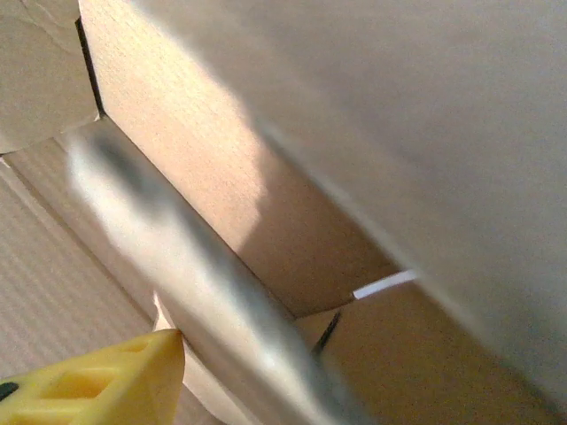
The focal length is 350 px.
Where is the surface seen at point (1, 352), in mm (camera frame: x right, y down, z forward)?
(-105, 51, 128)

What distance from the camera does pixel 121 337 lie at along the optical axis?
14.2cm

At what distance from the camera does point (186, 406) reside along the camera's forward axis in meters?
0.141

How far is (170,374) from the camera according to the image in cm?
8.2

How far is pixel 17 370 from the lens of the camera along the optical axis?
128 mm

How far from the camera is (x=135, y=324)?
14.6 cm

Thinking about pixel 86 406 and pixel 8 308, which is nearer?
pixel 86 406

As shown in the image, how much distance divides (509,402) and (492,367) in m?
0.011

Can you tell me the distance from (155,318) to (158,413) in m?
0.078

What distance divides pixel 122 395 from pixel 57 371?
18 millimetres

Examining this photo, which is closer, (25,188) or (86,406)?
(86,406)

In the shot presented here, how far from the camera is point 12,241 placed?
143 millimetres

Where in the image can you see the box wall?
[424, 133]

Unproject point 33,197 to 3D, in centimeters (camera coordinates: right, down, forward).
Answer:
(-11.0, -0.8, 15.2)

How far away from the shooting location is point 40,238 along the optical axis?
5.76 inches

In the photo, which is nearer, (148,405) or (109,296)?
(148,405)

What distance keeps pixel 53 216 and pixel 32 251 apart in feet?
0.055

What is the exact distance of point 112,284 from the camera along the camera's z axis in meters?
0.149
